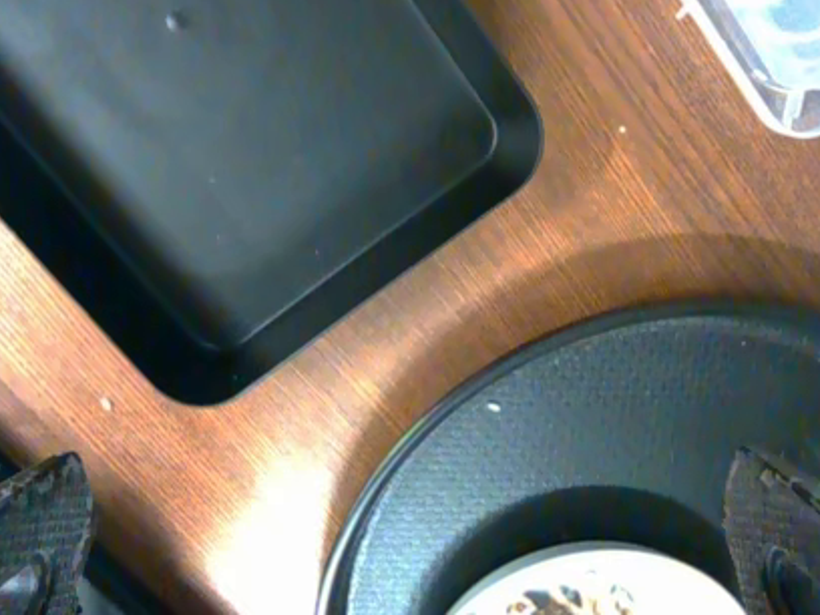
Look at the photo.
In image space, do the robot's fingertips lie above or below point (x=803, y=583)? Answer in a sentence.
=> The robot's fingertips appear above point (x=803, y=583) in the photo.
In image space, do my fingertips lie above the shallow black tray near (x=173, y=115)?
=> No.
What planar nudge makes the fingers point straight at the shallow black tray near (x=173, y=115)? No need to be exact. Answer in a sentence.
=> To line the gripper up with the shallow black tray near (x=173, y=115), it should move 10 centimetres to the left and 0 centimetres up.
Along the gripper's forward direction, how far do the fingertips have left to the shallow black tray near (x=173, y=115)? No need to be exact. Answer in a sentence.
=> For the fingertips to be even with the shallow black tray near (x=173, y=115), the arm must advance 21 centimetres.
